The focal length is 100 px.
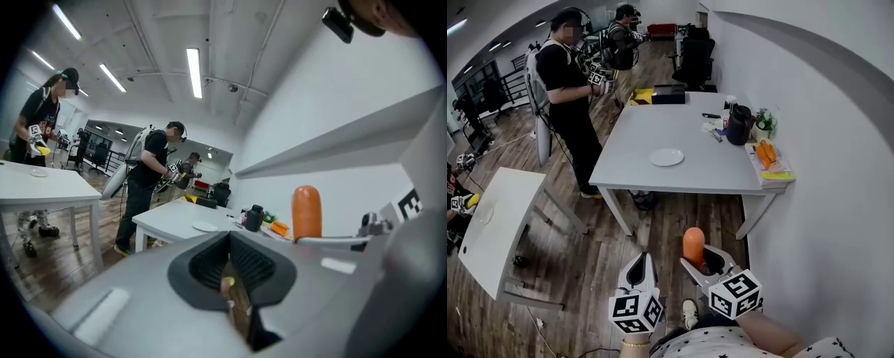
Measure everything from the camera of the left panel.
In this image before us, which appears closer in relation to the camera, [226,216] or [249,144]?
[226,216]

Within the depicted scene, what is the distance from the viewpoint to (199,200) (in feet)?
3.905

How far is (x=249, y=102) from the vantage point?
210.0cm

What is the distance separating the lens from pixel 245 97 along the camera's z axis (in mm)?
2032

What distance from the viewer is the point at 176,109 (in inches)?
120.76

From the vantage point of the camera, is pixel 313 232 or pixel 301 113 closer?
pixel 313 232

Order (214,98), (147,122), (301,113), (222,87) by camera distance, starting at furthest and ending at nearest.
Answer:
(147,122)
(214,98)
(222,87)
(301,113)

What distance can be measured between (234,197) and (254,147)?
55.33 inches

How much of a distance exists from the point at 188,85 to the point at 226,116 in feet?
4.990

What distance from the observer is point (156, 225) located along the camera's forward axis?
46.5 cm

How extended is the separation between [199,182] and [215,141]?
3.522 meters

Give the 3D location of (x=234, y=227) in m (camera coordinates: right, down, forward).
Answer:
(0.078, 0.388, 0.806)

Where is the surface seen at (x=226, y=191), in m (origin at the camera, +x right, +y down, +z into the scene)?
(0.036, 0.365, 2.929)

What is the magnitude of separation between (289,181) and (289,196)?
0.531ft

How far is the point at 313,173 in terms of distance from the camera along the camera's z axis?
0.665 m

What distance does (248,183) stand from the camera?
202.8 cm

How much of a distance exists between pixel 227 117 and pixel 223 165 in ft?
10.483

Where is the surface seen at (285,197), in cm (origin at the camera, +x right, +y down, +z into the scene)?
(57.7, 17.9, 92.8)

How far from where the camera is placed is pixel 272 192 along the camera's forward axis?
1.160m

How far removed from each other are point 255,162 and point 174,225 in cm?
134.4

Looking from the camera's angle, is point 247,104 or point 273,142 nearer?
point 273,142

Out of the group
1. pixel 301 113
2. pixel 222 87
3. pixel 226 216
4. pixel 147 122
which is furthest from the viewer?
pixel 147 122

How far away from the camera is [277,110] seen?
3.993ft
